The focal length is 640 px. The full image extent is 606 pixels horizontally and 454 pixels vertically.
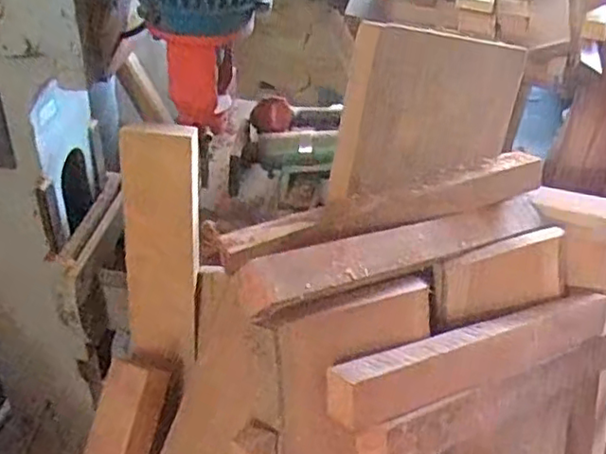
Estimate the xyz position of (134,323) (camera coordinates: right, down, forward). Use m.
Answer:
(-0.212, 0.122, 0.802)

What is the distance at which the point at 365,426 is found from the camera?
61.3cm

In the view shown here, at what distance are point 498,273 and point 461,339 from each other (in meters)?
0.11

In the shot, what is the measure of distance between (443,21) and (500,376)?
31.58 inches

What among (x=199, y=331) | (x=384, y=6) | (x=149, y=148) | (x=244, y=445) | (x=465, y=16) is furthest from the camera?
(x=384, y=6)

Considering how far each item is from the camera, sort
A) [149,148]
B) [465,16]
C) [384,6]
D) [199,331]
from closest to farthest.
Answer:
1. [149,148]
2. [199,331]
3. [465,16]
4. [384,6]

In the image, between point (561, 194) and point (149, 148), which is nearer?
point (149, 148)

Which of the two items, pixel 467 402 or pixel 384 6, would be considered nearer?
pixel 467 402

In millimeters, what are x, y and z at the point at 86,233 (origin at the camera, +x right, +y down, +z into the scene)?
(-341, 10, 1003)

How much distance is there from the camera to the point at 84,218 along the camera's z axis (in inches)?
39.01

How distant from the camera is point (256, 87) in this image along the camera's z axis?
264.7 cm

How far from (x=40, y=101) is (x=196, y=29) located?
0.734 feet

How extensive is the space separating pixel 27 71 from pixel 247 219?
43.0cm

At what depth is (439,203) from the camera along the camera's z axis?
30.33 inches

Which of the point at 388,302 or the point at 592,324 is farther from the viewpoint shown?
the point at 592,324

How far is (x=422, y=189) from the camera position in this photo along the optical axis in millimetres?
772

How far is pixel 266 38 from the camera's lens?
255.3 centimetres

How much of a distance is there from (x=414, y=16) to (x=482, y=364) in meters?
0.90

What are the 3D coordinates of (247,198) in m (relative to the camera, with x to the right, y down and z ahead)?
(-0.089, -0.046, 1.025)

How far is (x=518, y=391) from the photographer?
72.4 cm

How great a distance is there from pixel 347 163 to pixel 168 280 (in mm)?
265

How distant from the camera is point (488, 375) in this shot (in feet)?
2.27

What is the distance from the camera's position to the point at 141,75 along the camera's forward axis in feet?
5.09
